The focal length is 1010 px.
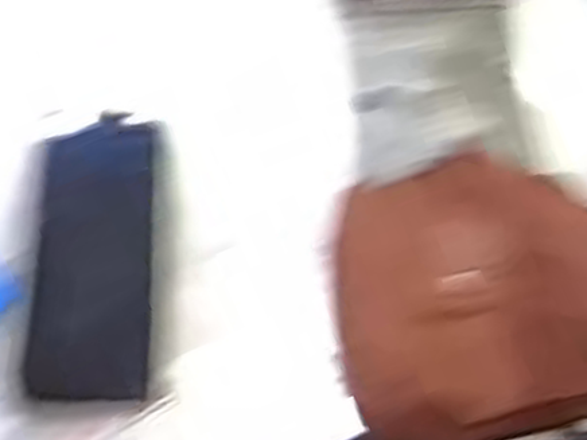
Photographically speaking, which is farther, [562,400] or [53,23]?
[53,23]

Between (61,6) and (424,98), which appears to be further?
(61,6)

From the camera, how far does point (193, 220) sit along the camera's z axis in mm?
760

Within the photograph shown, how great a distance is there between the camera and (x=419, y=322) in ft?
1.452

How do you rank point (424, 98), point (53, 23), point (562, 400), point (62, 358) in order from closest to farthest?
point (562, 400) < point (62, 358) < point (424, 98) < point (53, 23)

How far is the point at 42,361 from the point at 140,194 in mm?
89

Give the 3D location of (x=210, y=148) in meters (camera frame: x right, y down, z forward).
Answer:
(-0.060, -0.052, 0.748)

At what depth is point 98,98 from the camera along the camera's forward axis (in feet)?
2.419

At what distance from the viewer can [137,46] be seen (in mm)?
733

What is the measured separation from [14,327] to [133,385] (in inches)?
2.47

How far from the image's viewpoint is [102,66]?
2.414 feet

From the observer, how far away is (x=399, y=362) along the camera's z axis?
444 millimetres

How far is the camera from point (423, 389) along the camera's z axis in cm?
44.0

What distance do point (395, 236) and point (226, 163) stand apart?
1.017 feet

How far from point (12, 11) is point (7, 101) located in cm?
6.4

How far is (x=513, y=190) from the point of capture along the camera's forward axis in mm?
471

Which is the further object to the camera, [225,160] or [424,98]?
[225,160]

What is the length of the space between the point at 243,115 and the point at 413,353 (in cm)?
33.8

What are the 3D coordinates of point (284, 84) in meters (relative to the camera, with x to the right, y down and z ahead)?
(-0.006, -0.098, 0.730)

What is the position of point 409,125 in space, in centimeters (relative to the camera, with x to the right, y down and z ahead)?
(6.0, -4.9, 52.1)

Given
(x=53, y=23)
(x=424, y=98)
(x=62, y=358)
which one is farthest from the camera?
(x=53, y=23)

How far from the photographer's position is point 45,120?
74.0 cm

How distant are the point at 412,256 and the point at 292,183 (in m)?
0.307
